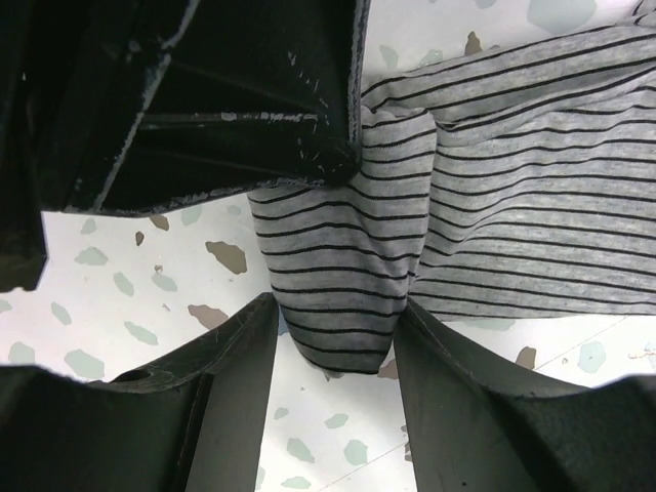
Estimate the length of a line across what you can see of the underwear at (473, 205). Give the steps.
True size ≈ 9.2 cm
Opposite edges: (444, 61), (497, 317)
Size in pixels = √((497 − 444)² + (317 − 61)²) = 261 px
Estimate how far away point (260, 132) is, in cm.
9.0
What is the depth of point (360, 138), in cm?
11.1
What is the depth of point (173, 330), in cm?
17.8
